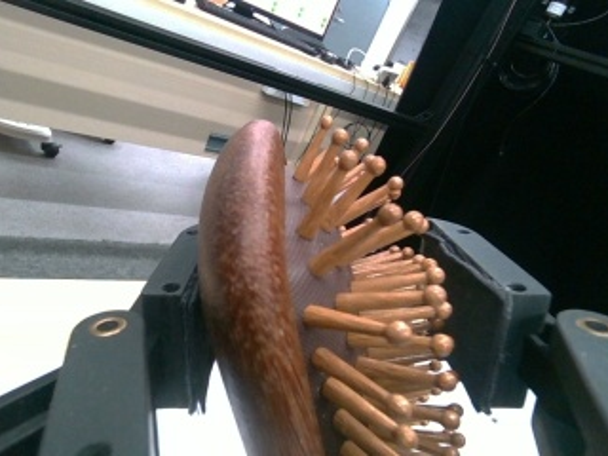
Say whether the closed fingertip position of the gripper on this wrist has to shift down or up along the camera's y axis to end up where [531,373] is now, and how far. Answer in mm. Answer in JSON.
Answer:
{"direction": "down", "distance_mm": 21}

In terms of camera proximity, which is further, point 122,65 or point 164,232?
point 164,232

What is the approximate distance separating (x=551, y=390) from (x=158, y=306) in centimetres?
7.4

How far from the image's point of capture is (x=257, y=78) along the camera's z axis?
3.147ft

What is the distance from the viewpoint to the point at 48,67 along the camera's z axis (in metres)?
1.024

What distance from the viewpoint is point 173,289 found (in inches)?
3.17

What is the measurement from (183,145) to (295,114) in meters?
0.394

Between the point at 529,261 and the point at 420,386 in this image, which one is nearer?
the point at 420,386

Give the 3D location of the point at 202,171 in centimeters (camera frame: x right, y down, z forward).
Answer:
(-50.3, -27.7, 200.8)

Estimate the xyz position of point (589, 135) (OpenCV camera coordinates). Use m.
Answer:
(0.751, -0.243, 1.124)

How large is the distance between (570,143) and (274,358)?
1.351 metres

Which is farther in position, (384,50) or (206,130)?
(384,50)

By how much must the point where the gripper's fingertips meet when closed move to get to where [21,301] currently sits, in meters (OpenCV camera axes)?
(-0.206, 0.045, 0.170)

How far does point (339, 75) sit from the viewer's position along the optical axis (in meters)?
1.413

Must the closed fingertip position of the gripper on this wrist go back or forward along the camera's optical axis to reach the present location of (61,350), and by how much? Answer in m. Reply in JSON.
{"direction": "forward", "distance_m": 0.138}

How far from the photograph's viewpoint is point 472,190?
141.6cm

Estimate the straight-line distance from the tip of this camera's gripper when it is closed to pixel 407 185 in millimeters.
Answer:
1277

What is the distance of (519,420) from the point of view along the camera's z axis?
38.8 centimetres

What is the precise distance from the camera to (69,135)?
1753mm

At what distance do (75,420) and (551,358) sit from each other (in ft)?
0.255

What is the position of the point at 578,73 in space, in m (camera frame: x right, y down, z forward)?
(0.742, -0.420, 1.155)

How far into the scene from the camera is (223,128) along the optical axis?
4.423 ft

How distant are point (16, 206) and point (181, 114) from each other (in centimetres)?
60.1

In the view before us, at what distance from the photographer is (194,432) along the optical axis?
0.795 feet

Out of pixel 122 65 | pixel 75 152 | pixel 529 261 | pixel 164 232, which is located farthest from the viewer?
pixel 75 152

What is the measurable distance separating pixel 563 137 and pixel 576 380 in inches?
52.58

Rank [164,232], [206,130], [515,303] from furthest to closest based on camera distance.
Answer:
[164,232] → [206,130] → [515,303]
